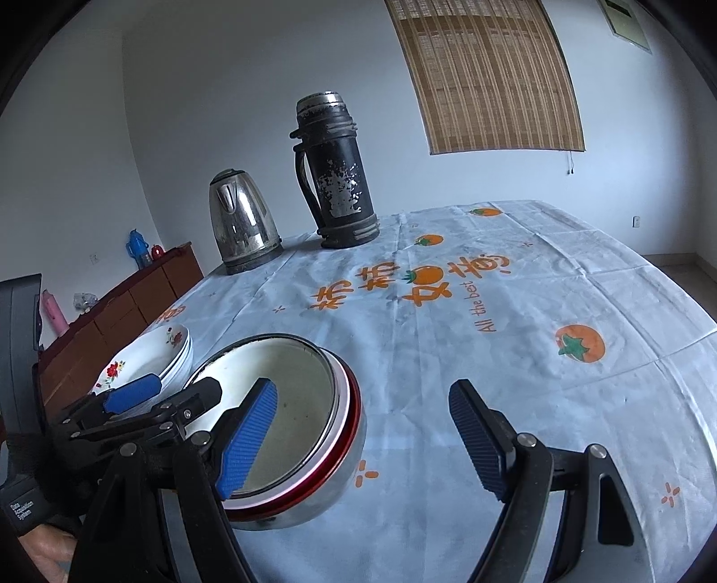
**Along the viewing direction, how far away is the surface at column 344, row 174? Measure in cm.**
Around 48.7 centimeters

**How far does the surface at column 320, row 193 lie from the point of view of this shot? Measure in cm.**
Around 52.0 centimeters

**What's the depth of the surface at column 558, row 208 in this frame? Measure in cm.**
Around 53.3 centimeters

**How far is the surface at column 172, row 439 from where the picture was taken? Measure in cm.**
Around 8.8 centimeters

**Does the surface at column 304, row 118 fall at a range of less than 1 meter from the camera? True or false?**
True

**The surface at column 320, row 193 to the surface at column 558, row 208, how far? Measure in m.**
Around 0.581 meters

